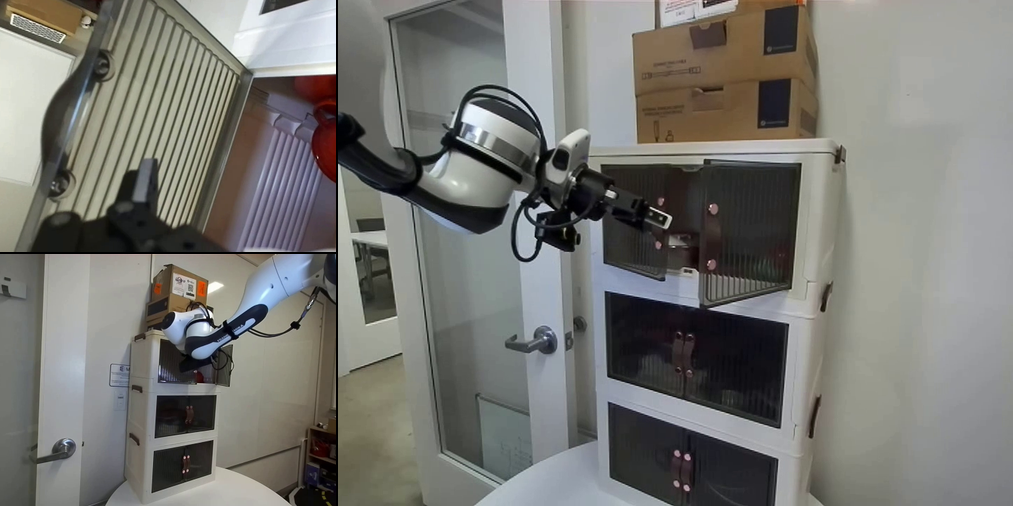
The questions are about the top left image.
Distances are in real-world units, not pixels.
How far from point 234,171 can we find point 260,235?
4.39 inches

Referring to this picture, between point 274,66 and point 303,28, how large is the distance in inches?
1.65

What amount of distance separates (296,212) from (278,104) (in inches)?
6.48

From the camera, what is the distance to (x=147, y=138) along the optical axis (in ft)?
0.908

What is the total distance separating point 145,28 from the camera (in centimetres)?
24.2

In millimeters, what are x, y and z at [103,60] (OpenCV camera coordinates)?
(-39, -40, 222)

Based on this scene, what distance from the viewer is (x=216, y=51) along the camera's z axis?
31.4 cm

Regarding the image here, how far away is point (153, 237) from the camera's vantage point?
9.6 centimetres

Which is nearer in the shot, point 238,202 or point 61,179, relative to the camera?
point 61,179

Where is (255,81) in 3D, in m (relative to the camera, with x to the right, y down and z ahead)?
(0.099, -0.051, 0.398)

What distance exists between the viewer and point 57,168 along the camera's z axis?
8.31 inches

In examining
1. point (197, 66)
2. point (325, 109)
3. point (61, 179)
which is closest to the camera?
point (61, 179)

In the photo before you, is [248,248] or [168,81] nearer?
[168,81]

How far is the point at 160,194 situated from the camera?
12.18 inches

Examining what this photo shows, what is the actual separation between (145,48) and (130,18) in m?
0.027

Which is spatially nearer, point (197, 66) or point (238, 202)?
point (197, 66)

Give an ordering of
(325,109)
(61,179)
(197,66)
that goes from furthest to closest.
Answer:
(325,109) → (197,66) → (61,179)

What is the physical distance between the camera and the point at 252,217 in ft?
1.514

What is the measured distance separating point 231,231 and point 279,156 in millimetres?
116

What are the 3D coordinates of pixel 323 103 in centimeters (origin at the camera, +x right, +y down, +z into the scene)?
(18.4, -2.6, 40.9)

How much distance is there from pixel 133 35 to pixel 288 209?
35.7 centimetres

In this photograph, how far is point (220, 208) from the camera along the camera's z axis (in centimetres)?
42.8

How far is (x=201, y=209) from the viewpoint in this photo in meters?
0.369
